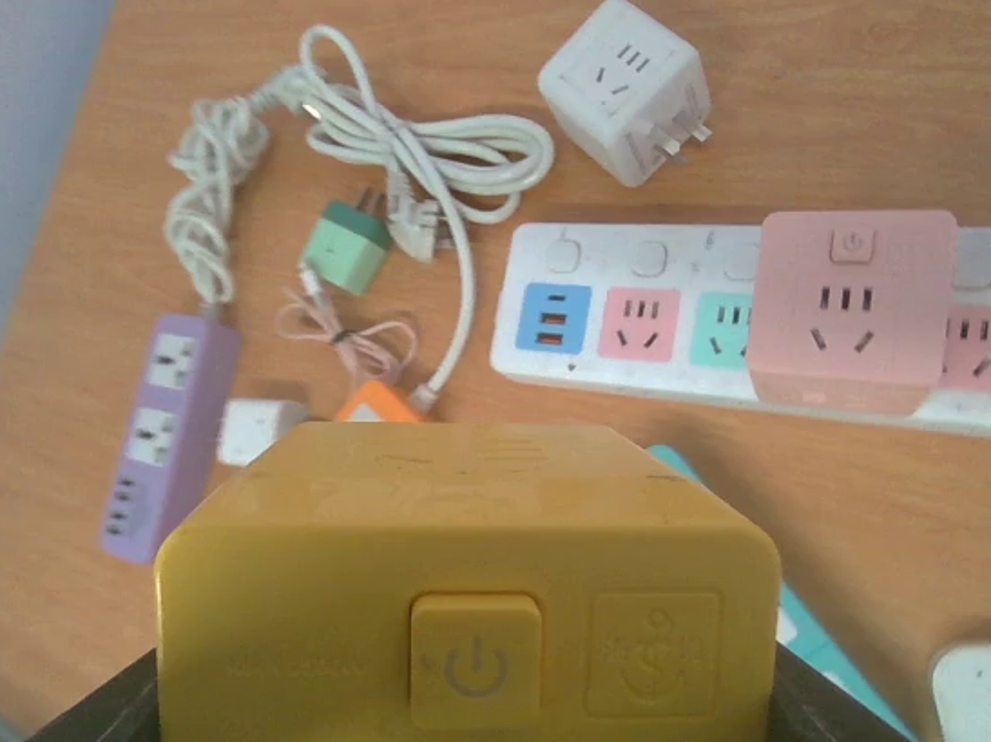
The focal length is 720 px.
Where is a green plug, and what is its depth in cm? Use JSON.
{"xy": [346, 250], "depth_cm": 41.4}
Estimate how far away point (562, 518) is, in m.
0.07
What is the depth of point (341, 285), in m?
0.41
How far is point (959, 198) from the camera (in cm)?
30.4
